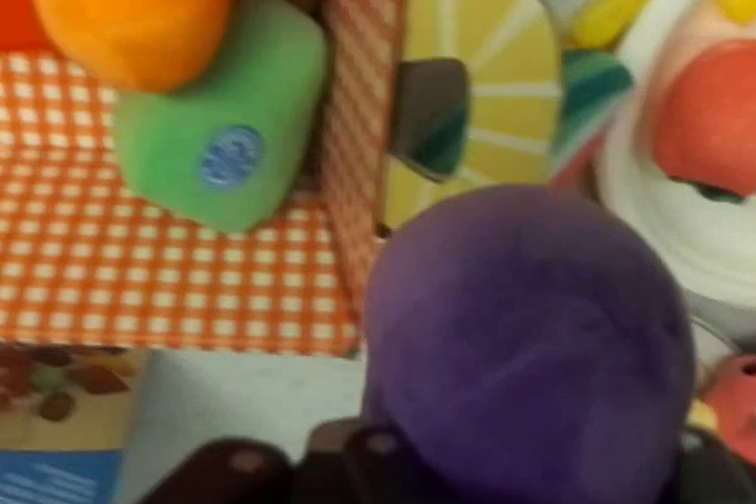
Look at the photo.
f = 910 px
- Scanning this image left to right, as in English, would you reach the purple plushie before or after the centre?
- after
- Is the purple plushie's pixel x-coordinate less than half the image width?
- no
